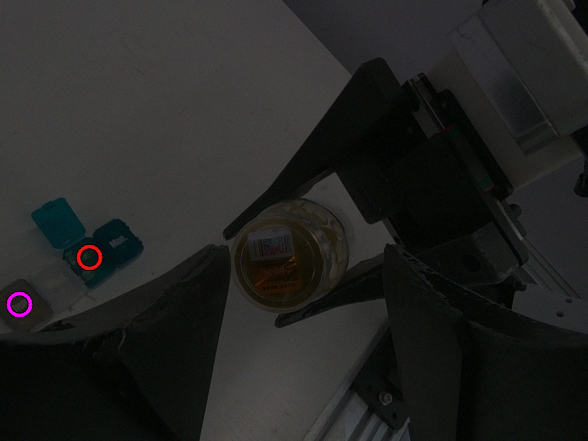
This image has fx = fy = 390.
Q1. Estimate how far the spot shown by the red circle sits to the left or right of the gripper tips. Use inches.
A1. 7.4in to the left

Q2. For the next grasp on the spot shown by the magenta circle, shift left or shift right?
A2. left

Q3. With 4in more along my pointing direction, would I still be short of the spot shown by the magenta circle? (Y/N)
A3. N

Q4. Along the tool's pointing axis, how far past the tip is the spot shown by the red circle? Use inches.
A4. approx. 3.8in

